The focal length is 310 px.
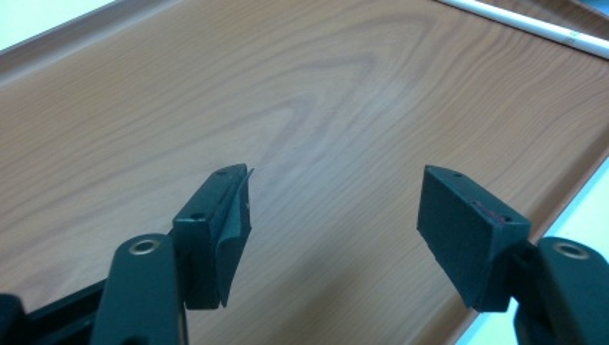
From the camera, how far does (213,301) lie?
7.2 centimetres

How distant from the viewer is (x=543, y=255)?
0.063m

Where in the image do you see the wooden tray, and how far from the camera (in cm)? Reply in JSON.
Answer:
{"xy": [302, 86], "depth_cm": 18.2}

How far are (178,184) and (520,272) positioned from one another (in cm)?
14.0

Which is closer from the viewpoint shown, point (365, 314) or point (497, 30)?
point (365, 314)

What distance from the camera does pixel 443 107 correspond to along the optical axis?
17.6 cm

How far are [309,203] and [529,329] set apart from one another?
3.88 inches

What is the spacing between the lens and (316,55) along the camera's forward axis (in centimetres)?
19.3

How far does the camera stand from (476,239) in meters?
0.074

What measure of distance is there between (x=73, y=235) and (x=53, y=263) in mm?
14

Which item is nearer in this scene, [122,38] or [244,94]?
[244,94]

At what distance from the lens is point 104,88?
0.180 metres

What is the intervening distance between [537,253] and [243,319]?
10.5 cm

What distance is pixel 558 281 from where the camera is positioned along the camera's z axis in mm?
56

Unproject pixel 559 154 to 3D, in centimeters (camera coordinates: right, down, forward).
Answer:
(13.5, -0.9, 16.2)

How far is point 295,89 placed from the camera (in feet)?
0.593

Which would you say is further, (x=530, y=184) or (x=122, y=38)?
(x=122, y=38)

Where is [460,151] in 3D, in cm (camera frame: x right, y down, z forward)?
(8.3, -1.1, 16.3)
